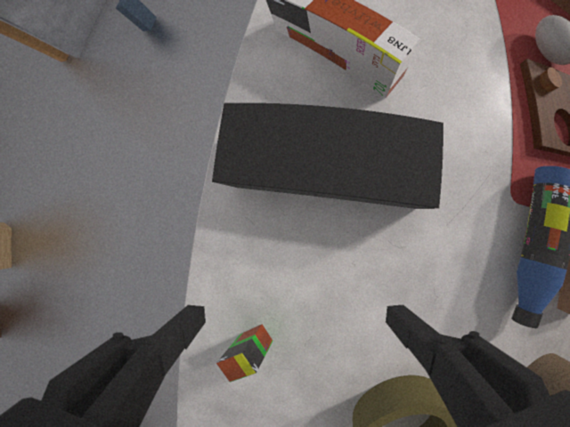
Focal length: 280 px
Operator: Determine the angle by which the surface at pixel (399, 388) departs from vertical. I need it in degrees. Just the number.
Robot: 0
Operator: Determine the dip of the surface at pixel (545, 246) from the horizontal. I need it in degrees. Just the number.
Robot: 49
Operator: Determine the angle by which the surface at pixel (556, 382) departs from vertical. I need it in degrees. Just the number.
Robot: 2
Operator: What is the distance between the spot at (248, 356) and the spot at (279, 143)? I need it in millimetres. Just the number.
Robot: 153
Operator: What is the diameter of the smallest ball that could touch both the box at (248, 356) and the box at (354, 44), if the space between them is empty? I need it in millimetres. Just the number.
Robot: 227
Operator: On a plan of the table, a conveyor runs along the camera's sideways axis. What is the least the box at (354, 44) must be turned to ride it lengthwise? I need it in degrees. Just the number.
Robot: 40
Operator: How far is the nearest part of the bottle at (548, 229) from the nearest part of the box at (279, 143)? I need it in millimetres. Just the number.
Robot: 107
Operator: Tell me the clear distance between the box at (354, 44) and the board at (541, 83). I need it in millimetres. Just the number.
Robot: 140
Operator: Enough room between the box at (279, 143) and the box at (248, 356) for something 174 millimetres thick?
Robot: nope
